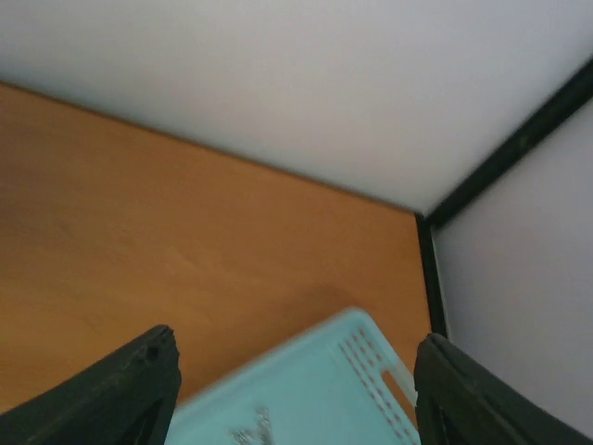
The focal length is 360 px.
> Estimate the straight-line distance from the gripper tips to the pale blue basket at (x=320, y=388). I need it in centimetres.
34.6 cm
